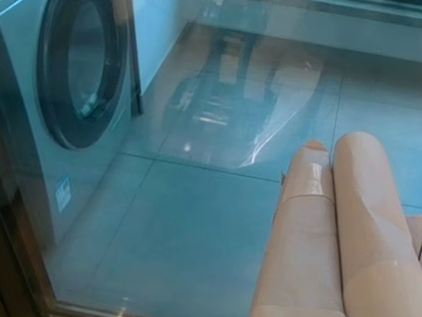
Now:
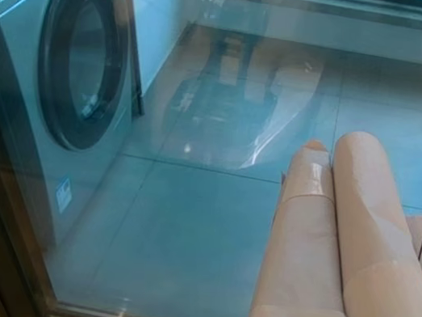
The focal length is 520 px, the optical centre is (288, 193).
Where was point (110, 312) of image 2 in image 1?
[109, 311]
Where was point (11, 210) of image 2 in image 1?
[10, 209]
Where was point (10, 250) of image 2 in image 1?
[9, 249]
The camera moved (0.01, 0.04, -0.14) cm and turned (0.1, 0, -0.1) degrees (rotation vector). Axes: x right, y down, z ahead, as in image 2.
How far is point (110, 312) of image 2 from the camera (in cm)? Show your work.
Match in image 1: (109, 311)
Lens distortion: small
With the camera's turn undone = (109, 311) rotated by (-0.1, 0, 0.1) degrees = (109, 312)
Parallax in x = 109 − 110 = -1 px, too small to triangulate
Depth ≈ 125.0 cm
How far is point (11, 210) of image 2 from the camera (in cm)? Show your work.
Match in image 1: (10, 209)
Lens distortion: small
With the camera's turn undone = (10, 209) rotated by (-0.1, 0, 0.1) degrees = (10, 209)
Parallax in x = 10 − 11 = -1 px, too small to triangulate
Depth ≈ 98.8 cm
